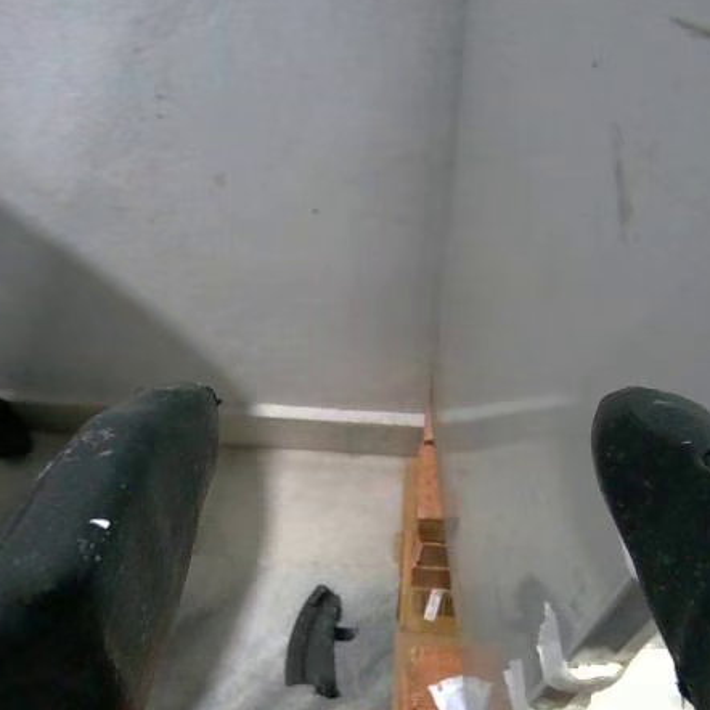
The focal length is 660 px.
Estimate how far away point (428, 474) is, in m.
0.715
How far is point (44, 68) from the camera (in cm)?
55.4
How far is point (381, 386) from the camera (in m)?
0.827
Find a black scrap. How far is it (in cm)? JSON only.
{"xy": [314, 641], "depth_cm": 77.9}
